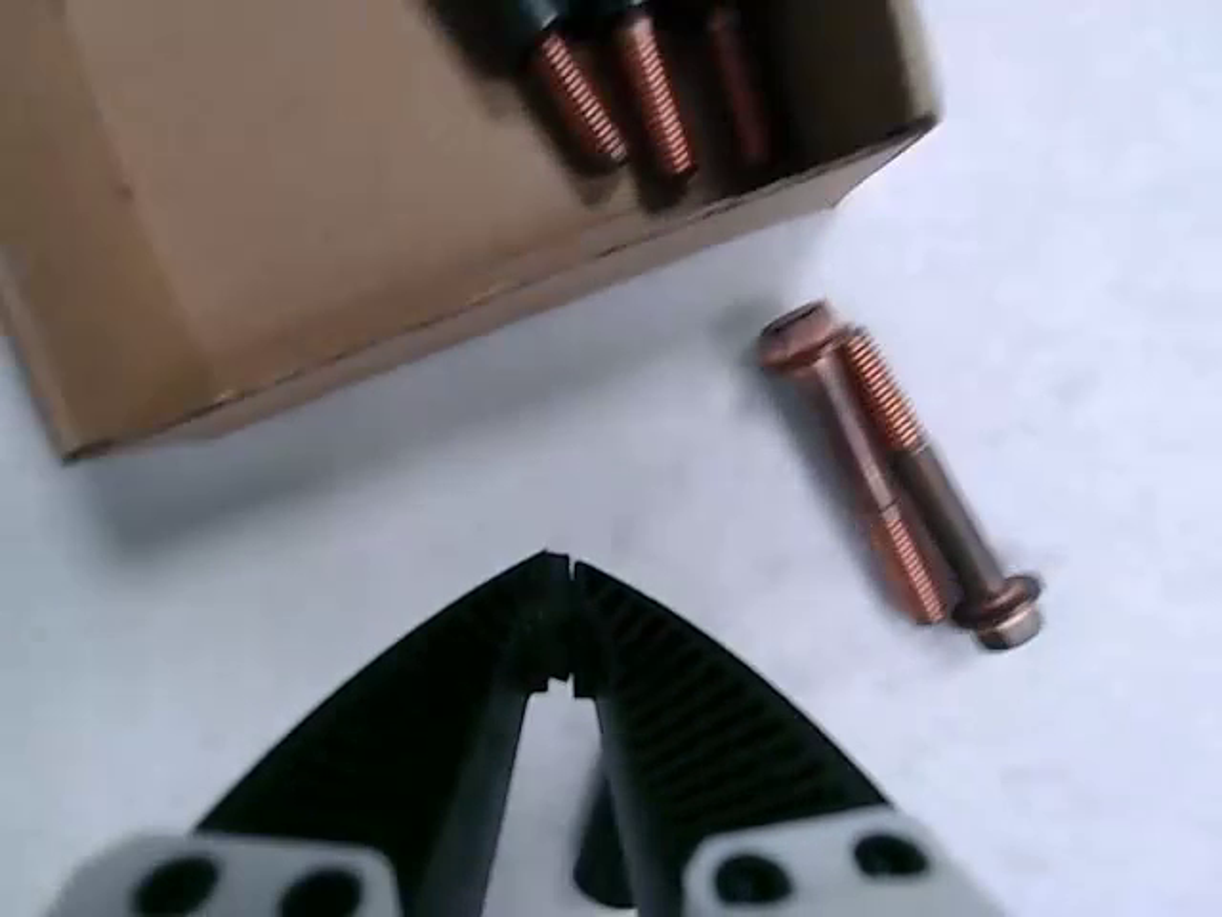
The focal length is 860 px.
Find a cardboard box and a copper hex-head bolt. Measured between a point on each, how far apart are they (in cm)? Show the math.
Cardboard box: at (270, 201), depth ~ 19.2 cm
Copper hex-head bolt: at (799, 344), depth ~ 18.5 cm
Gap in the image plane ~ 12.1 cm
Depth gap = 19.2 - 18.5 = 0.7 cm
Straight-line distance = sqrt(gap in the image plane**2 + depth gap**2) = sqrt(12.1**2 + 0.7**2) = 12.1 cm
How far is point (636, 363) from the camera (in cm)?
19.6
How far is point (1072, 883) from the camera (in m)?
0.202
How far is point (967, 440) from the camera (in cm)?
19.7
